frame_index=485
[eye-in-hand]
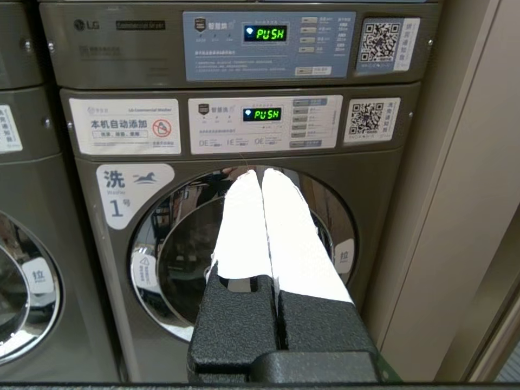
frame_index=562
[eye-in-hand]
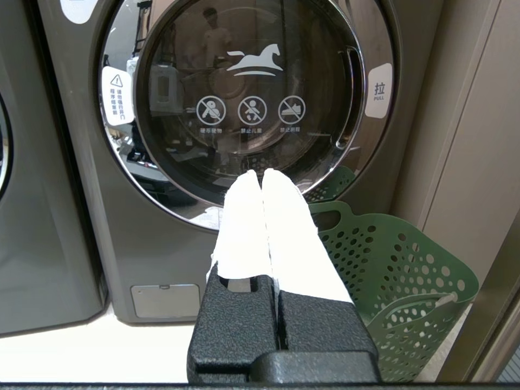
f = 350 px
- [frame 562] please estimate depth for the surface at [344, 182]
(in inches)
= 29
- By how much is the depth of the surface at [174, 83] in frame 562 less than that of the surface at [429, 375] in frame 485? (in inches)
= 22
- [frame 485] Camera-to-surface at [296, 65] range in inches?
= 24
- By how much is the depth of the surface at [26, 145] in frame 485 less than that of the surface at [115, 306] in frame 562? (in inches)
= 9
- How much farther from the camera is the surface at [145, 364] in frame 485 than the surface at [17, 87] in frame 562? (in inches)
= 15
